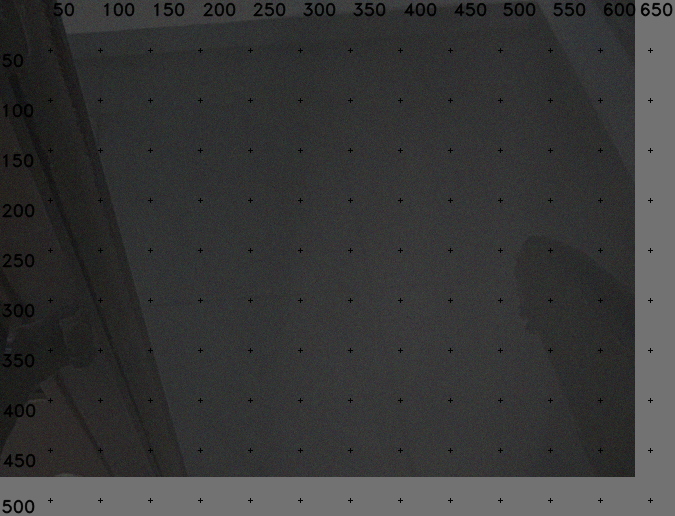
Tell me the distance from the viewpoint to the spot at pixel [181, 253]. approx. 1.34 meters
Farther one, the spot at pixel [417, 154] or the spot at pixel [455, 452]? the spot at pixel [417, 154]
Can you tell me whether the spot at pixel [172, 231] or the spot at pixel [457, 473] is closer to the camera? the spot at pixel [457, 473]
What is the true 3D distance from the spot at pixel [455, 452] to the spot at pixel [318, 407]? approx. 0.25 meters
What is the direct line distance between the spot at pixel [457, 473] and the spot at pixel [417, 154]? approx. 0.68 meters
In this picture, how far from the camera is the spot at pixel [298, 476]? approx. 1.13 meters
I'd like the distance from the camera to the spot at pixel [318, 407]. approx. 1.20 meters
